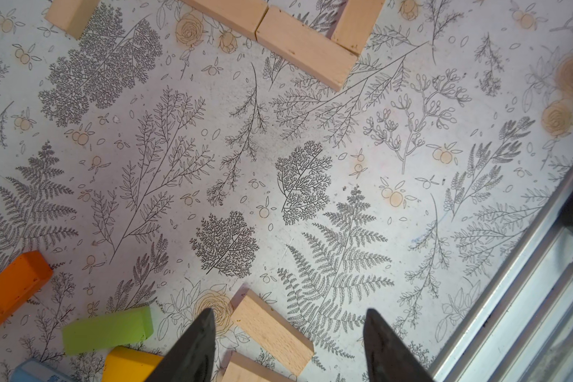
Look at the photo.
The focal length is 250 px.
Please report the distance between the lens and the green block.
~8.7 inches
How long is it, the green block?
~3.2 inches
